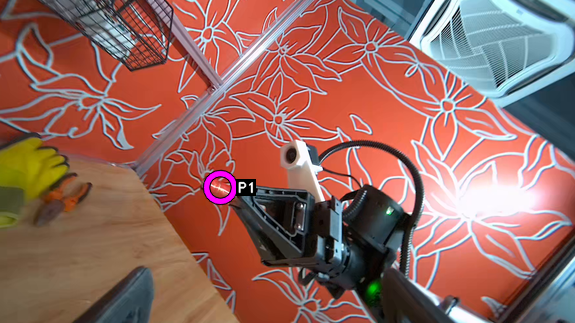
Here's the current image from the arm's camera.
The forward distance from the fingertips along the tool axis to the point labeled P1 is 0.115 m.
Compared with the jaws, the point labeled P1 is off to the left.
